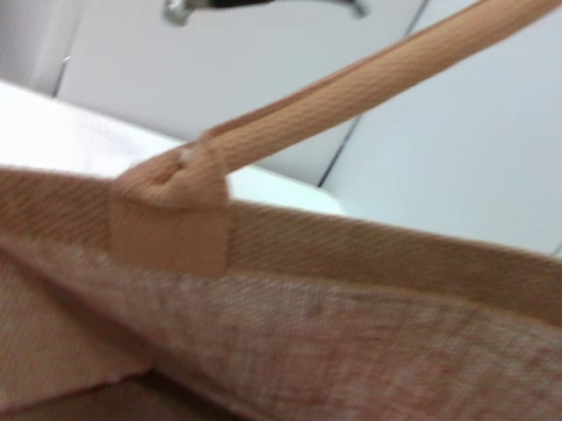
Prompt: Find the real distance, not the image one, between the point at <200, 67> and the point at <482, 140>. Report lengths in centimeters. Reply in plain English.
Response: The point at <482, 140> lies at a distance from the point at <200, 67> of about 35.6 cm.

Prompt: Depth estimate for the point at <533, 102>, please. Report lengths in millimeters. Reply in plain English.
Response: The camera is separated from the point at <533, 102> by 523 mm.

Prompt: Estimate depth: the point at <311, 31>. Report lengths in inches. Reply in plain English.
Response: The range from the camera to the point at <311, 31> is 27.5 in.

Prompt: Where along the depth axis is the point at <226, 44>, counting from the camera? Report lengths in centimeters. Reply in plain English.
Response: Relative to the camera, the point at <226, 44> sits at a depth of 67.8 cm.

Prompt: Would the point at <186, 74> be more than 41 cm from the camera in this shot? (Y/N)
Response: Y.

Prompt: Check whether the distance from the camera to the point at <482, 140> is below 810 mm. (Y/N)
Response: Y.

